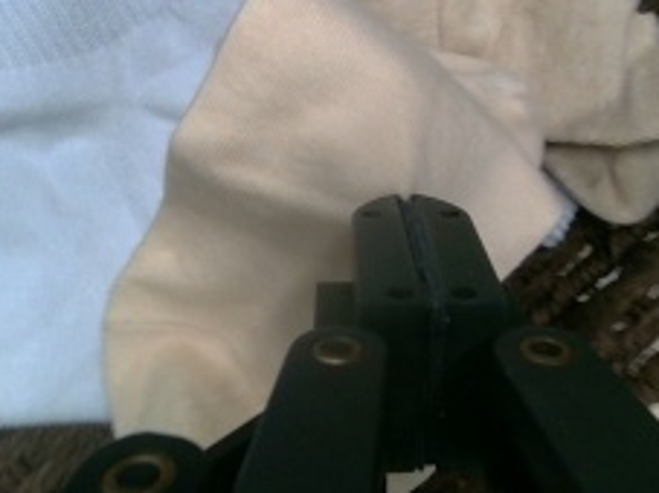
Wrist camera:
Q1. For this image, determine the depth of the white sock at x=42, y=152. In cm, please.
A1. 17

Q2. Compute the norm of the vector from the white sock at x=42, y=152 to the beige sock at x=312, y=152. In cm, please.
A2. 8

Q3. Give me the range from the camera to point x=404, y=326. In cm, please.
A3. 8

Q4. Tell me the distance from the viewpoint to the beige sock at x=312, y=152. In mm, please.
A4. 128

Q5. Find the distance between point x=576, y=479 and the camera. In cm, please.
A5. 5

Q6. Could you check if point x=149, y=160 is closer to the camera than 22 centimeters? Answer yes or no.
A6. Yes.

